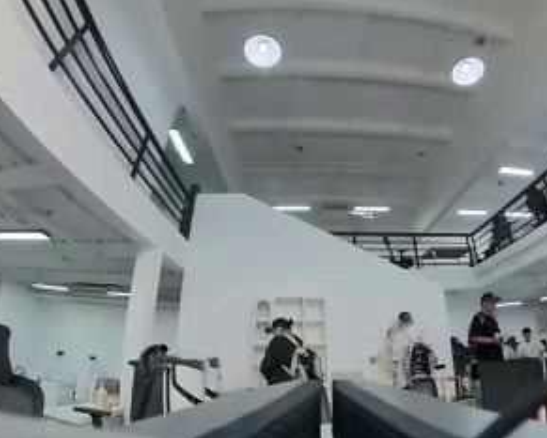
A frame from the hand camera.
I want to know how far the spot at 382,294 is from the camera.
Depth: 3929 mm.
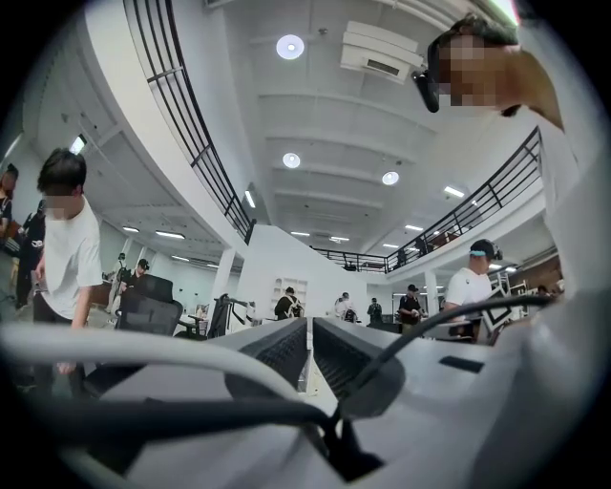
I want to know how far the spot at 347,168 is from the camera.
Depth: 5237 mm.
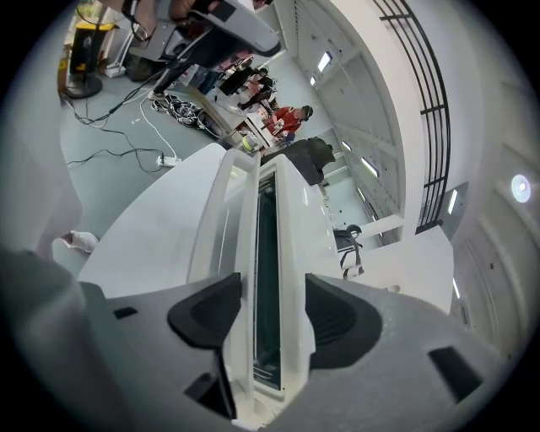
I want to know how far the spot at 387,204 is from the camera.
Depth: 3522 mm.
